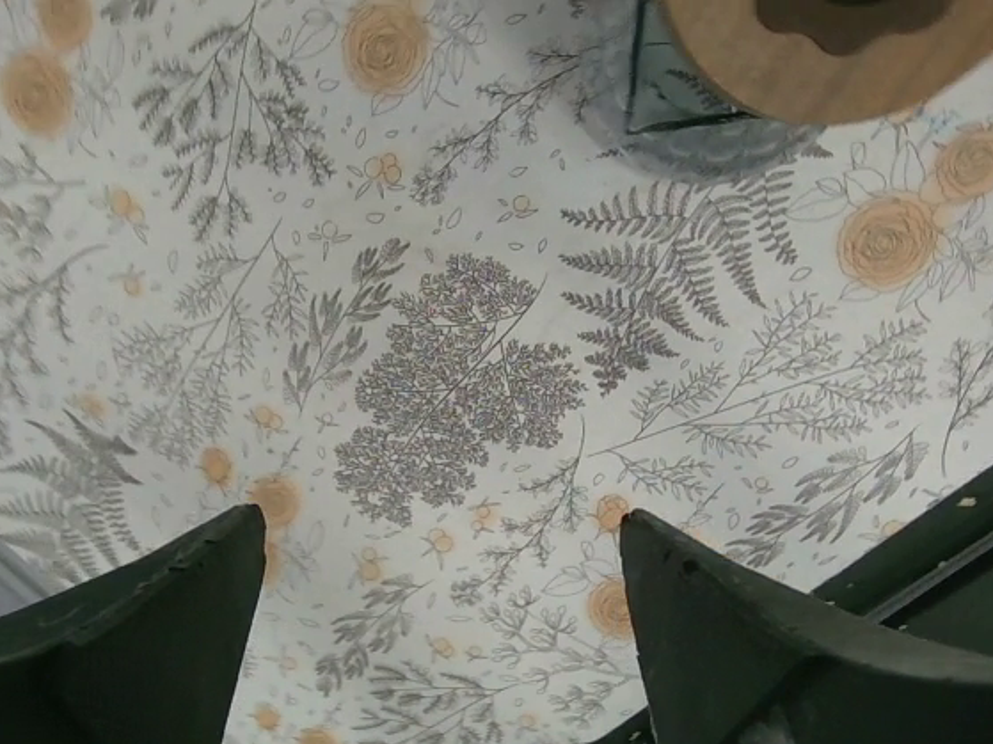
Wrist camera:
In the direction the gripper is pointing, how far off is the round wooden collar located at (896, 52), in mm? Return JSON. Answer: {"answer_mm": 99}
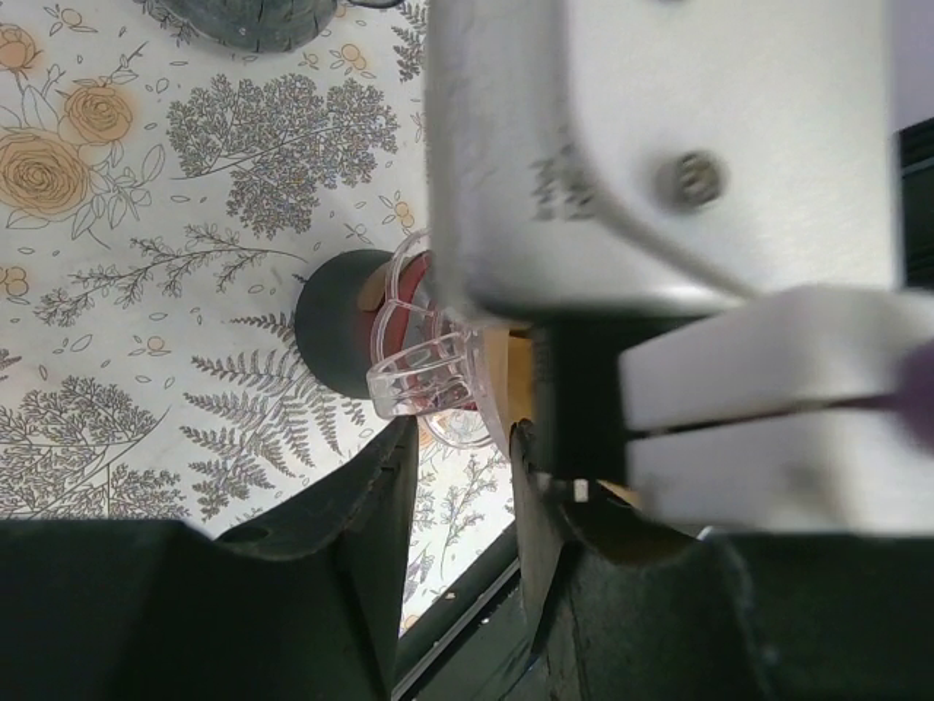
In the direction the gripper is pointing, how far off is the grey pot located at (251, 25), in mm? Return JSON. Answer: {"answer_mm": 228}
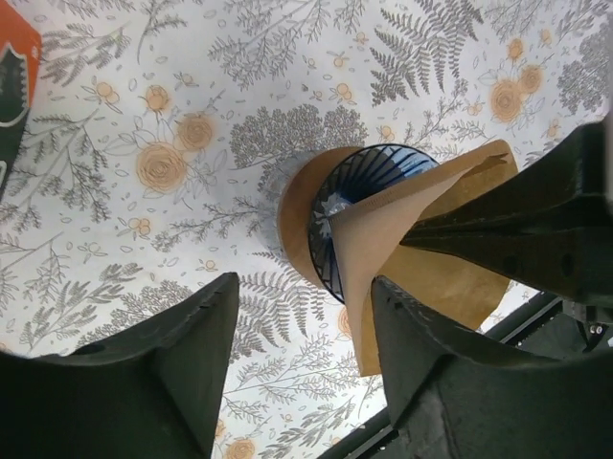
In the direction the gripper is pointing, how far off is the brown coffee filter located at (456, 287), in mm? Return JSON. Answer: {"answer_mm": 21}
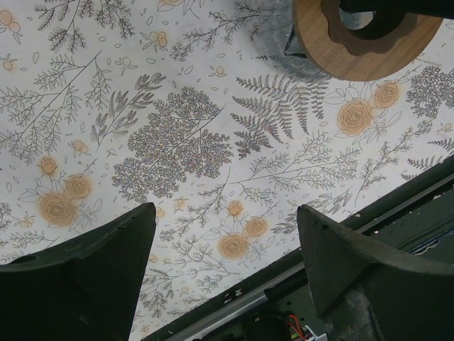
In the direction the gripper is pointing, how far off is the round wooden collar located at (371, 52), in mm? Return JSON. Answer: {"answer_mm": 101}
